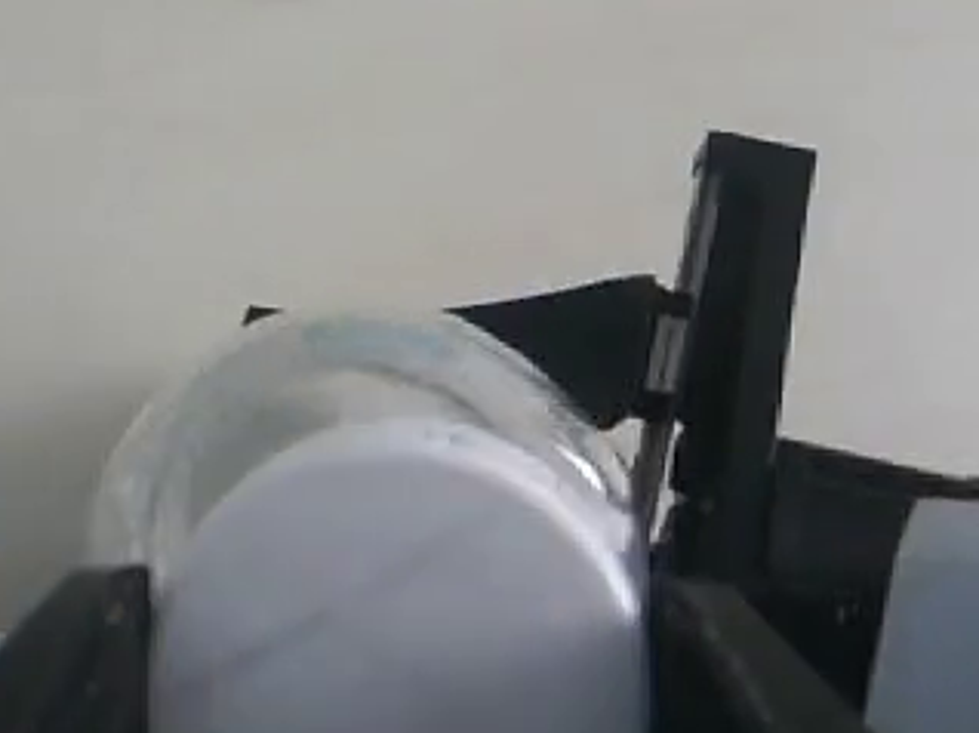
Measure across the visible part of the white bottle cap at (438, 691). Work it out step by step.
Actual span ≈ 3.5 cm
Endpoints: (152, 691), (644, 691)
Apparent span = 644 − 152 = 492 px
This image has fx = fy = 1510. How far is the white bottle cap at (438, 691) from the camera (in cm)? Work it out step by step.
Distance from the camera = focal length × actual span ÷ apparent span = 1510 × 3.5 ÷ 492 = 10.7 cm
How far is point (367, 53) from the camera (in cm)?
35.1
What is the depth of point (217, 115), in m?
0.34
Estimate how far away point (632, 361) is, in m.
0.23
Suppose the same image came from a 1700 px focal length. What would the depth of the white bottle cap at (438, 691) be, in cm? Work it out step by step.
Distance from the camera = focal length × actual span ÷ apparent span = 1700 × 3.5 ÷ 492 = 12.1 cm
